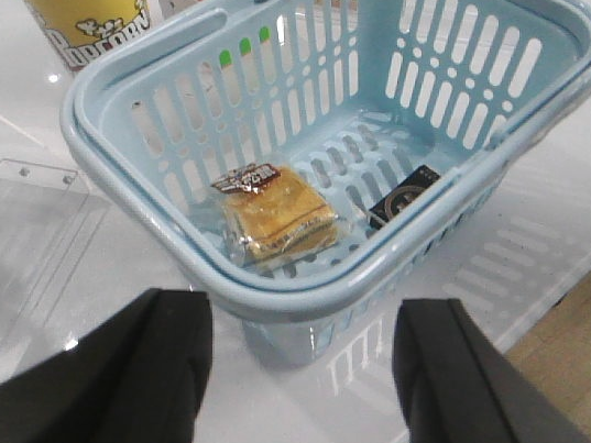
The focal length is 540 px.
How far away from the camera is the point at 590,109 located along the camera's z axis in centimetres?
54.2

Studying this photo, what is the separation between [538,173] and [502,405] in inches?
18.54

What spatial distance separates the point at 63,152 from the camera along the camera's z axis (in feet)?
1.790

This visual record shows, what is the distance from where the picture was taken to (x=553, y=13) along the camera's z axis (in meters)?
0.356

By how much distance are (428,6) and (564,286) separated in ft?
0.840

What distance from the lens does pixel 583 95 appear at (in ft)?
1.028

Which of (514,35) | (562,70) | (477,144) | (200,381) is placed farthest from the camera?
(477,144)

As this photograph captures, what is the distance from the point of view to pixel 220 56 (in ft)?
1.299

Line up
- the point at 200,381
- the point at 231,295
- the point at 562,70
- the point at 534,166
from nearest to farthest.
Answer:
1. the point at 200,381
2. the point at 231,295
3. the point at 562,70
4. the point at 534,166

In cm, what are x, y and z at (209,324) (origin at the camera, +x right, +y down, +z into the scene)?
(-1.8, 2.2, 11.5)

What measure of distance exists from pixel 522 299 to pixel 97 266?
35.5 cm

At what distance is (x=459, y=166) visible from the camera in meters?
0.285

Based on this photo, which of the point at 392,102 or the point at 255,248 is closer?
the point at 255,248

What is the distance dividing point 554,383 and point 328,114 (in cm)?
89.0

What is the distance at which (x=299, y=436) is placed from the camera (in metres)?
0.387

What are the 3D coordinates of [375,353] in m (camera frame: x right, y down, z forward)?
(0.062, 0.101, 0.417)

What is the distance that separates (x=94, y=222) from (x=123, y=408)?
0.445 metres

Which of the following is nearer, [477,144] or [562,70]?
[562,70]

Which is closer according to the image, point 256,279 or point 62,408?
point 62,408

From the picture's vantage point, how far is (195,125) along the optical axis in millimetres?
425

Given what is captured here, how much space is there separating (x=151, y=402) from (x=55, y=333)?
0.399m

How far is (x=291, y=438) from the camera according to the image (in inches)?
15.24

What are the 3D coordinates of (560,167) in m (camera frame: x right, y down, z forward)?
(0.249, -0.051, 0.503)
